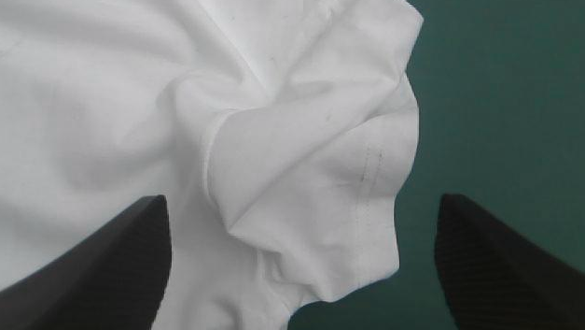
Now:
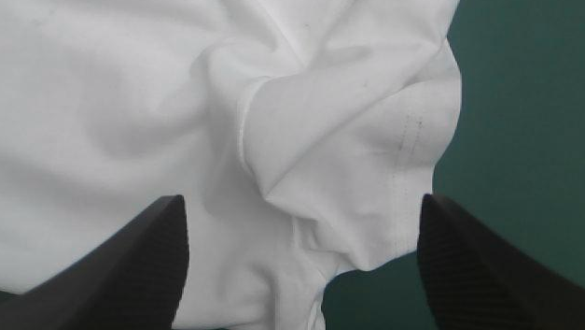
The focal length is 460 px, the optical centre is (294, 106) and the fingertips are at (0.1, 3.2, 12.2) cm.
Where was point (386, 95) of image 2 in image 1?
[348, 129]
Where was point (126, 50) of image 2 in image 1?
[91, 82]
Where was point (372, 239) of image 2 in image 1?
[335, 270]
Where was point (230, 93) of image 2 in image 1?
[196, 125]
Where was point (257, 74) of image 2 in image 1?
[222, 106]
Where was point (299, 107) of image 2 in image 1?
[263, 141]
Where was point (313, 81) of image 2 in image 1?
[277, 114]
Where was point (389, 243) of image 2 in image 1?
[352, 274]
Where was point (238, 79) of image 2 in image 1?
[204, 112]
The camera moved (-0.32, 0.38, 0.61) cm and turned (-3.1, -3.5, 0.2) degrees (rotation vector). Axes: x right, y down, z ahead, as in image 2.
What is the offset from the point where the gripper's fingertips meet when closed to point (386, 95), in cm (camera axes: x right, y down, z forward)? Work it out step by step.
Same point in image 1: (348, 129)
Lens distortion: small
With the camera's turn undone = (348, 129) rotated by (3.1, 3.5, -0.2) degrees = (377, 104)
Parallax in x = 377 - 386 = -9 px, too small to triangulate
Depth by eye ≈ 21.2 cm
Right of the camera = (x - centre x) × depth / focal length = (386 - 294) × 21.2 / 460 = 4.2 cm
Down from the camera = (y - centre y) × depth / focal length = (95 - 106) × 21.2 / 460 = -0.5 cm
From the fingertips = (right, down, depth) - fingertips = (4.2, -0.5, 21.2) - (0.1, 3.2, 12.2) = (4.1, -3.7, 9.0) cm
If I closed now, would that point be between the fingertips? no
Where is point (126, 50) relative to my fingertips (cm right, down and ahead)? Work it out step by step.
Same point in image 1: (91, 82)
Lens distortion: small
With the camera's turn undone = (91, 82) rotated by (3.1, 3.5, -0.2) degrees = (123, 58)
Parallax in y = 58 - 50 = 8 px, too small to triangulate
Depth by eye ≈ 24.6 cm
Right of the camera = (x - centre x) × depth / focal length = (126 - 294) × 24.6 / 460 = -9.0 cm
Down from the camera = (y - centre y) × depth / focal length = (50 - 106) × 24.6 / 460 = -3.0 cm
From the fingertips = (right, down, depth) - fingertips = (-9.0, -3.0, 24.6) - (0.1, 3.2, 12.2) = (-9.1, -6.2, 12.4) cm
If I closed now, would that point be between the fingertips? no
